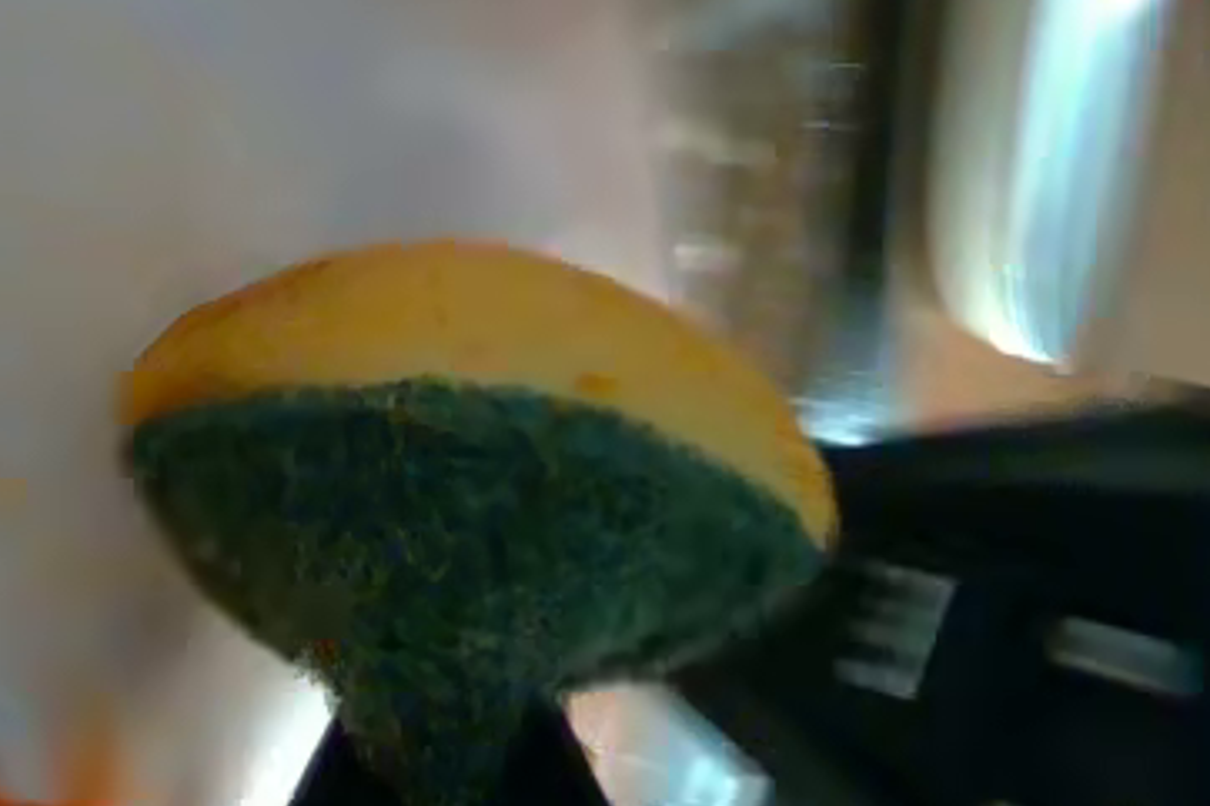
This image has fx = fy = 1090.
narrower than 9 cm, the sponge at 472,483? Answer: yep
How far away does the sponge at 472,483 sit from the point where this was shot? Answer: I'd estimate 7.2 cm.
